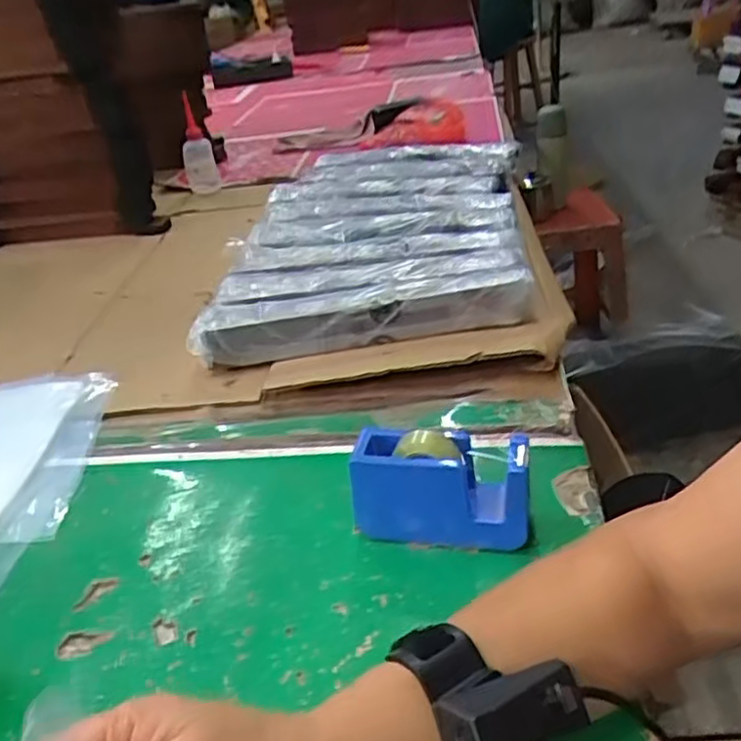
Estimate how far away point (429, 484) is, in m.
0.51
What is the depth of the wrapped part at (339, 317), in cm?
78.5
